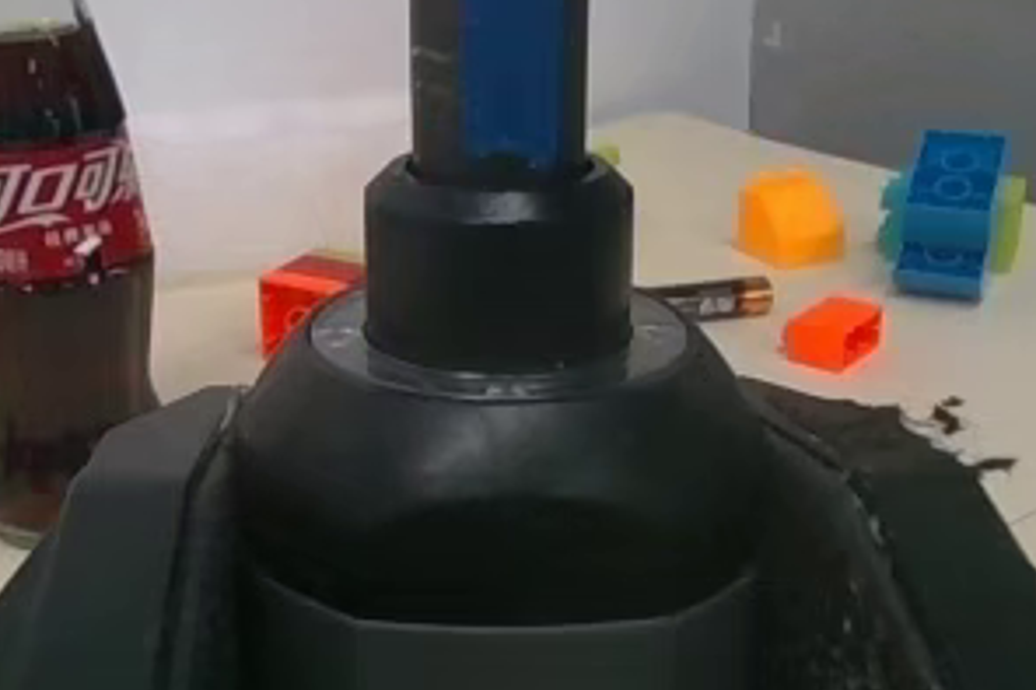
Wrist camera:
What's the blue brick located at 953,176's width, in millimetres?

31 mm

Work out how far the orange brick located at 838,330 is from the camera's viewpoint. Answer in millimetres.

Maybe 456 mm.

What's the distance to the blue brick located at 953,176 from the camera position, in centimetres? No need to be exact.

Close to 52 cm.

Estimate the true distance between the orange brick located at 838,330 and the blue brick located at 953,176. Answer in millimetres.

Around 107 mm.

